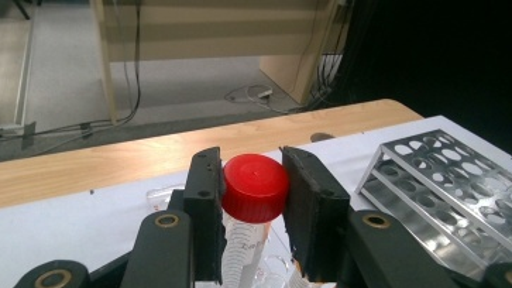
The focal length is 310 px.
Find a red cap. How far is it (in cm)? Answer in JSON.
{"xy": [256, 178], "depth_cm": 10.3}
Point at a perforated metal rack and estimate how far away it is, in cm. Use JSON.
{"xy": [432, 182], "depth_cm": 28.5}
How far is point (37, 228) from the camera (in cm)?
28.6
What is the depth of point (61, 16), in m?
2.844
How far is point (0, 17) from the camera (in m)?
2.650
